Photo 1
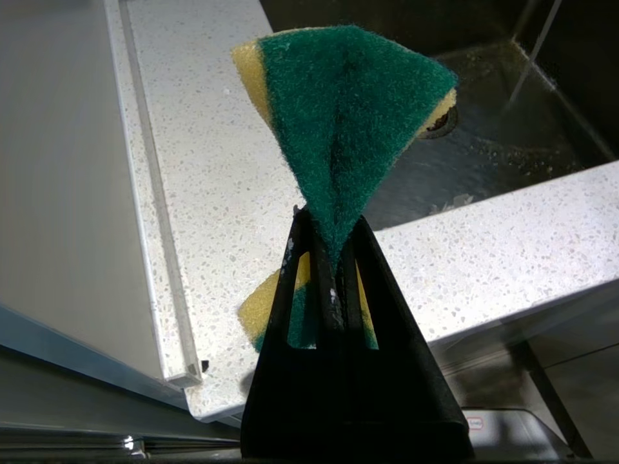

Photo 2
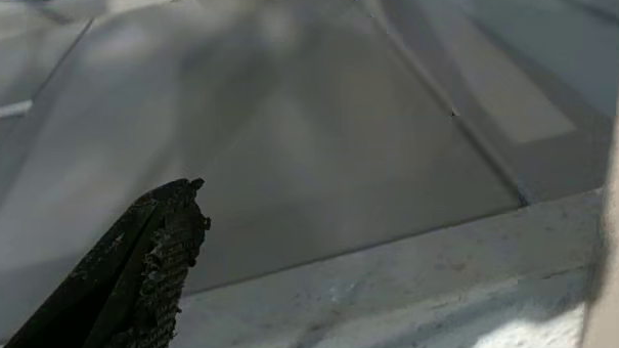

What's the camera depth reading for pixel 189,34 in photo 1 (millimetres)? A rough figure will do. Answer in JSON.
{"estimate_mm": 490}

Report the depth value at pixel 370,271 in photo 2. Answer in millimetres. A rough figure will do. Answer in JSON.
{"estimate_mm": 229}

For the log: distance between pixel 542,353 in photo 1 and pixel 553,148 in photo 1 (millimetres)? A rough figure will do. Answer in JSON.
{"estimate_mm": 502}

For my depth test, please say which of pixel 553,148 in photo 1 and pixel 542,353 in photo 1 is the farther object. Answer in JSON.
{"estimate": "pixel 542,353 in photo 1"}

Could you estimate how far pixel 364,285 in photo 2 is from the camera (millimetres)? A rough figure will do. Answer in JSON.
{"estimate_mm": 222}

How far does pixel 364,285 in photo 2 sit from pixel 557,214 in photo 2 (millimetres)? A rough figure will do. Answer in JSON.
{"estimate_mm": 77}

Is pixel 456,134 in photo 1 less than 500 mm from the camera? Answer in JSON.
{"estimate": false}

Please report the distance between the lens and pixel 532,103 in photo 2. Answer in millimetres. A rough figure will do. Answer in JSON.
{"estimate_mm": 372}

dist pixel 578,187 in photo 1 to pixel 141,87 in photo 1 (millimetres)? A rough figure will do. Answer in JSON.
{"estimate_mm": 443}

